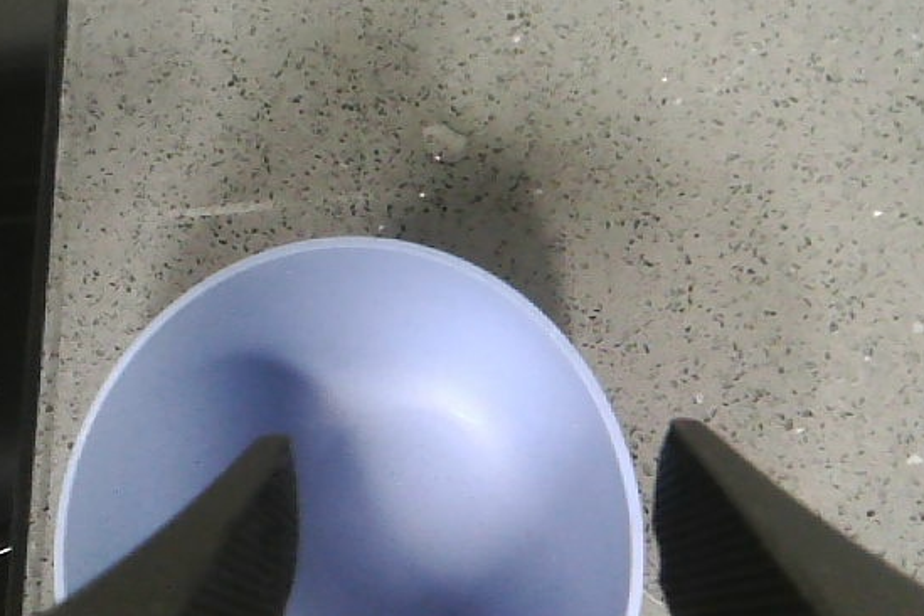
From the tips of the fingers, how far forward along the approach axis is the light blue bowl @ (472, 519)?
around 11.5 cm
How far should the hand move laterally to line up with the light blue bowl @ (472, 519)?
0.2 cm left
Before grasping, in my camera's picture, do I need to go up or down to point straight at the light blue bowl @ (472, 519)?
down
